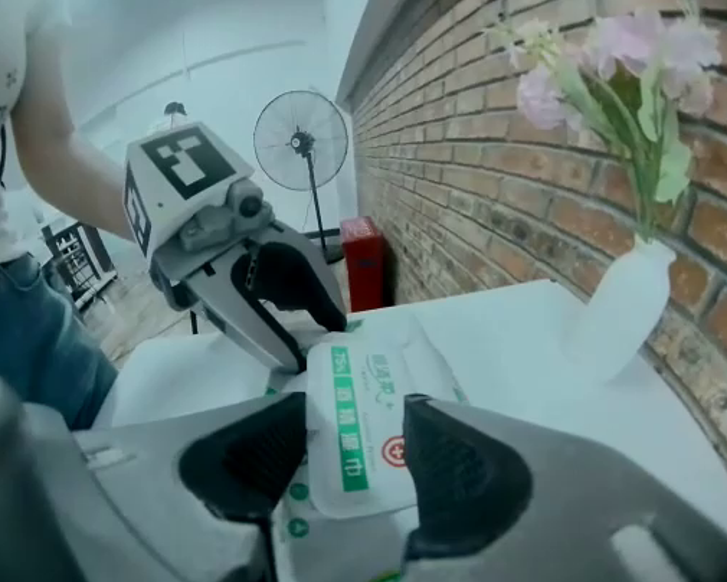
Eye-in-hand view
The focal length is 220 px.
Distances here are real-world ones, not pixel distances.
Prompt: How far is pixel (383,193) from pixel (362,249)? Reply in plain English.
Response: From pixel (383,193) to pixel (362,249) it is 385 mm.

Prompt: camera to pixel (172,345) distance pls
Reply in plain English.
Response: Pixel (172,345) appears at a camera distance of 214 mm.

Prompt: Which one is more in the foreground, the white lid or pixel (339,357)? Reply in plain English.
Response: Comparing how far the white lid and pixel (339,357) are from the camera, the nearer is the white lid.

